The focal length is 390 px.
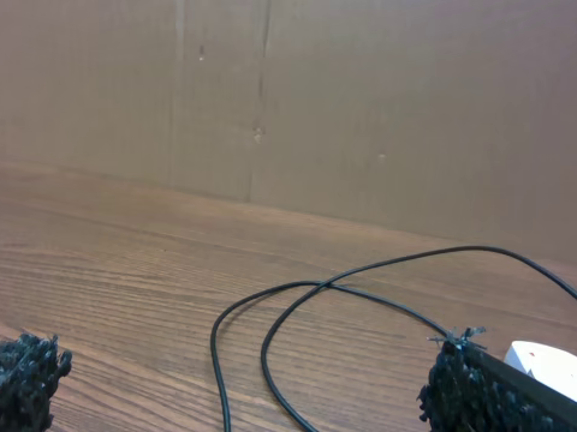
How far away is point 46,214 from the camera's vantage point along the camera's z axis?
20.79 inches

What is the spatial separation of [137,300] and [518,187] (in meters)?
0.527

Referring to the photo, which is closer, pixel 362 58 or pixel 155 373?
pixel 155 373

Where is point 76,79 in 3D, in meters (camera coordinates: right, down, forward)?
(-0.366, -0.236, 0.636)

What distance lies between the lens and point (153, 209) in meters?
0.589

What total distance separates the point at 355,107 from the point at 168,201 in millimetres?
324

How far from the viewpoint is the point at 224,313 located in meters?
0.382

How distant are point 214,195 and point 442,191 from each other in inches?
14.21

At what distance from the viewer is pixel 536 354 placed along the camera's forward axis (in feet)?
1.195

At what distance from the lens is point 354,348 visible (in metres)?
0.374

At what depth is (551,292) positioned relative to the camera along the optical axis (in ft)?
1.700

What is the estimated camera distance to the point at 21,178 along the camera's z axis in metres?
0.632

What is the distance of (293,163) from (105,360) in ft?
1.330

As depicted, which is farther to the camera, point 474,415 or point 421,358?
point 421,358

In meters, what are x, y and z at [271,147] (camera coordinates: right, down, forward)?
(-0.029, -0.110, 0.621)

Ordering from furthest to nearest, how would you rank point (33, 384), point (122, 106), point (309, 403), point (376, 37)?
1. point (122, 106)
2. point (376, 37)
3. point (309, 403)
4. point (33, 384)

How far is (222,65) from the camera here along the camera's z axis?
23.13 inches
